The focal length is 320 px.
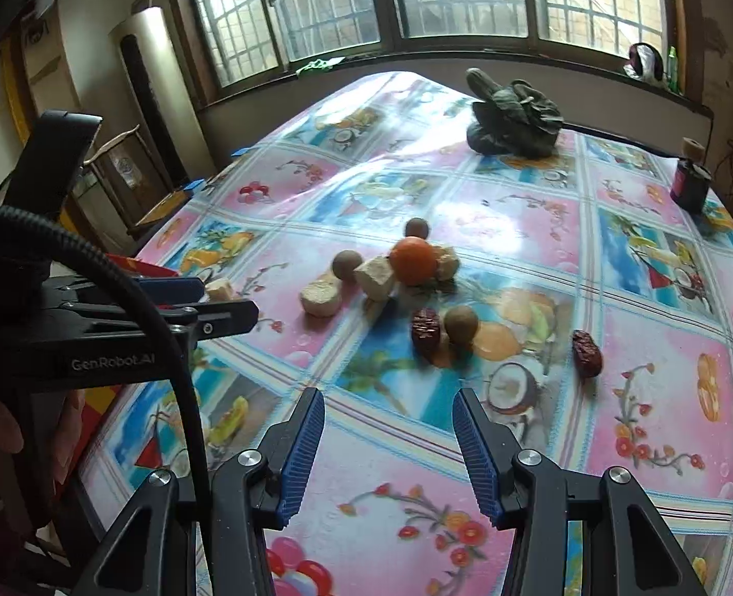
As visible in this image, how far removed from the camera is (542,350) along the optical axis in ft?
0.557

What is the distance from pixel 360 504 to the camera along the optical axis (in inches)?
5.20

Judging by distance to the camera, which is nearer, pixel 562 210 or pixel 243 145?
pixel 562 210

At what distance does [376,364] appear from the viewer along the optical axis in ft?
0.621

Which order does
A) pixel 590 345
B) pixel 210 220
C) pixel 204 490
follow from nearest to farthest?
1. pixel 204 490
2. pixel 590 345
3. pixel 210 220

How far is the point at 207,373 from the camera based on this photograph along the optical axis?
210mm

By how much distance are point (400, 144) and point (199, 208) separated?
0.304 metres

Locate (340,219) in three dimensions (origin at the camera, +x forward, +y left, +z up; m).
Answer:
(0.314, 0.027, 0.079)

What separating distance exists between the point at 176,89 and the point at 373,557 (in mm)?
2208

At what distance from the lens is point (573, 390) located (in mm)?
147

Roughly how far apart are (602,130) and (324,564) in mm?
738

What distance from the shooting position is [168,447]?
0.170 m

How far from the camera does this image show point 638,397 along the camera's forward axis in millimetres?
129

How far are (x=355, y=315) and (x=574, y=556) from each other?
0.657 ft

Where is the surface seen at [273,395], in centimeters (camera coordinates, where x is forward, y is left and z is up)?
(18.7, 5.9, -6.0)

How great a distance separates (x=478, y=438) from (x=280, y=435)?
2.29 inches

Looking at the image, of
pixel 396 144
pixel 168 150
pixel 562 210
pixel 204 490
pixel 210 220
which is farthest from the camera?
pixel 168 150

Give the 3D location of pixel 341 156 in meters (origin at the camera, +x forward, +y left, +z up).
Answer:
(0.414, 0.037, 0.198)

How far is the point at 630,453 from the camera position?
11.0 cm

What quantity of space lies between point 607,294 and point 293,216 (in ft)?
1.035

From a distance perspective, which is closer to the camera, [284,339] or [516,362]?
[516,362]

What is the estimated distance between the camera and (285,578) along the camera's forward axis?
0.107m

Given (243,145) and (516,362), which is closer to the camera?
(516,362)
